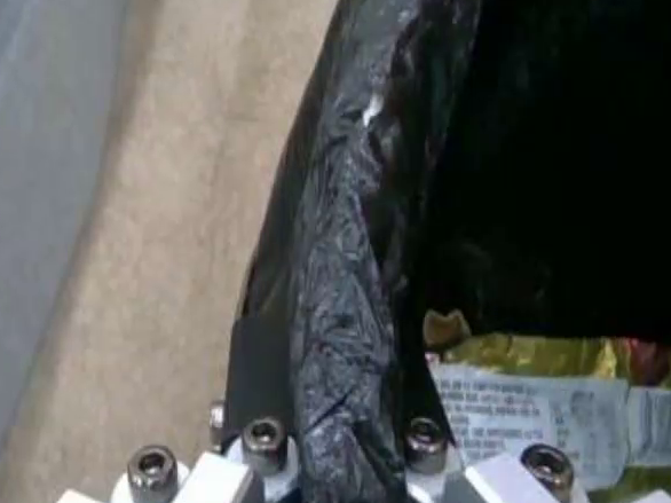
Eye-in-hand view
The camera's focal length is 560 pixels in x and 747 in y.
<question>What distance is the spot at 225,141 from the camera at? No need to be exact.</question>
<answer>I'd estimate 0.60 m.</answer>
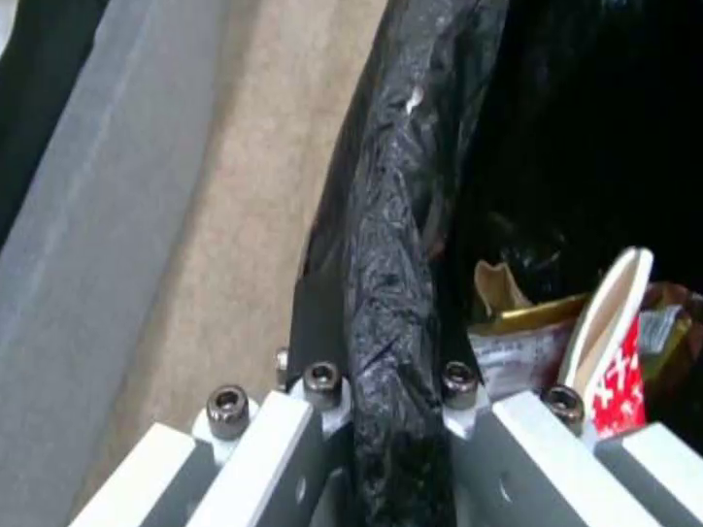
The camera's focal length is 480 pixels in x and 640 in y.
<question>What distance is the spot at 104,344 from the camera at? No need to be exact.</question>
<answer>I'd estimate 0.45 m.</answer>
